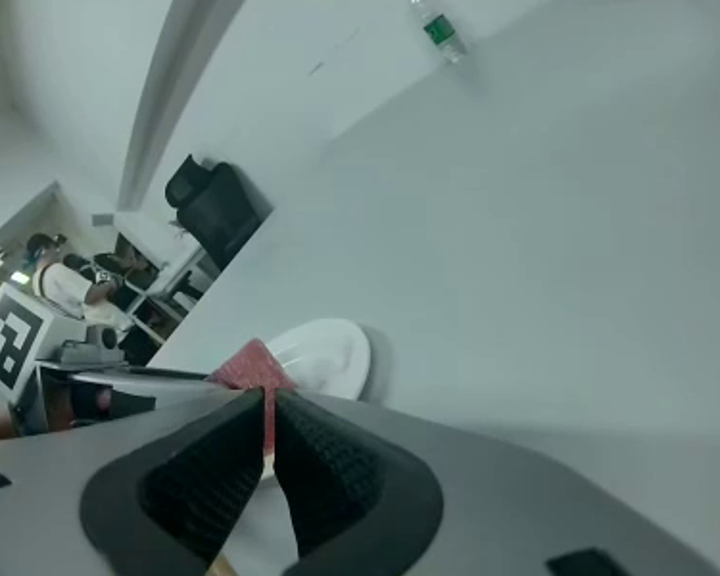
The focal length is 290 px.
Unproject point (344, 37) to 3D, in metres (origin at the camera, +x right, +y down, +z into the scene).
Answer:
(0.001, -0.723, 0.682)

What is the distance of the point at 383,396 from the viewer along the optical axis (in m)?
0.17

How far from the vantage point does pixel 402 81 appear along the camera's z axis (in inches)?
29.75

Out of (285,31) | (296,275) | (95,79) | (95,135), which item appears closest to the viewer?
(296,275)

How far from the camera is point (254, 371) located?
179mm

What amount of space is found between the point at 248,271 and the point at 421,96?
0.54 metres

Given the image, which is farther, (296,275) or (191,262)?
(191,262)

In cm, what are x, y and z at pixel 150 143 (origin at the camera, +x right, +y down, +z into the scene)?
(-119.6, -86.1, 127.7)

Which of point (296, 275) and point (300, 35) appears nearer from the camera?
point (296, 275)

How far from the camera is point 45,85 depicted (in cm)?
86.5

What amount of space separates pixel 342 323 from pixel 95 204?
9.313 feet

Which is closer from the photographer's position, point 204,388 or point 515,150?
point 204,388

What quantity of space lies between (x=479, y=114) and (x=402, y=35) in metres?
0.55

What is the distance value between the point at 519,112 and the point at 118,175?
217.3 cm

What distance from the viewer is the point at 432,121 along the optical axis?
426mm

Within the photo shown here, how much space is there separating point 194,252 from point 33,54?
1.72m

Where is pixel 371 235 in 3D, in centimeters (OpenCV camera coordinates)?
(1.3, -5.5, 30.7)

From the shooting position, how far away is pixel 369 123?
29.02 inches

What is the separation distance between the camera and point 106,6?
1.669 feet

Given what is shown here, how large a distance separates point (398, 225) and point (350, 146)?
1.665 ft

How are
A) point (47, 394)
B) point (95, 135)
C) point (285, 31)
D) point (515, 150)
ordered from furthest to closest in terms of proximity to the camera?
point (95, 135) → point (285, 31) → point (515, 150) → point (47, 394)

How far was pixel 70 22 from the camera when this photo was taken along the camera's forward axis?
1.781 feet

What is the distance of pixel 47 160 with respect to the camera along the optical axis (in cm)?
140.4
